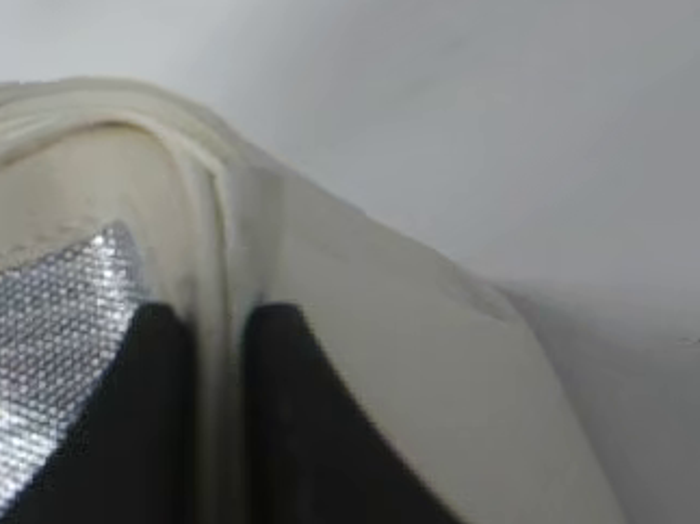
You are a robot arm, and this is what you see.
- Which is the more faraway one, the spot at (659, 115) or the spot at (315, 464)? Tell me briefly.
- That's the spot at (659, 115).
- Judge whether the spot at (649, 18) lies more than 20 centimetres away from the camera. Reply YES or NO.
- YES
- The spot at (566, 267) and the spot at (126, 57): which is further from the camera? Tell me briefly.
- The spot at (126, 57) is the farther one.
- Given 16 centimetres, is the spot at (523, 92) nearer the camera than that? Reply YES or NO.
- NO
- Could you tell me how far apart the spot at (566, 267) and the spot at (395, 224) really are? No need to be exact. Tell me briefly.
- Straight line: 5 centimetres.
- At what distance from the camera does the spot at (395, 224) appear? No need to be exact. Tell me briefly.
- Approximately 28 centimetres.
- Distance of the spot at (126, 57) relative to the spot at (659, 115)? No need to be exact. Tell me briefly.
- Approximately 17 centimetres.
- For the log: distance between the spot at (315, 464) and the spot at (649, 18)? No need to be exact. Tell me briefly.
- They're about 20 centimetres apart.
